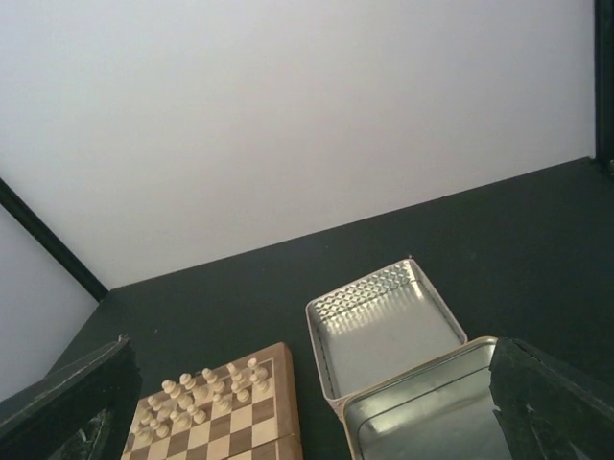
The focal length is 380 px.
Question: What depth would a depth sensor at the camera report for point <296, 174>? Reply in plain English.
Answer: Depth: 76.3 centimeters.

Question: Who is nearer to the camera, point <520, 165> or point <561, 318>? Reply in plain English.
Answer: Point <561, 318> is closer.

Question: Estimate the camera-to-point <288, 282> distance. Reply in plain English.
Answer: The camera is 70.2 centimeters from point <288, 282>.

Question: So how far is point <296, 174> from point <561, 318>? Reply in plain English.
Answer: It comes to 50.5 centimeters.

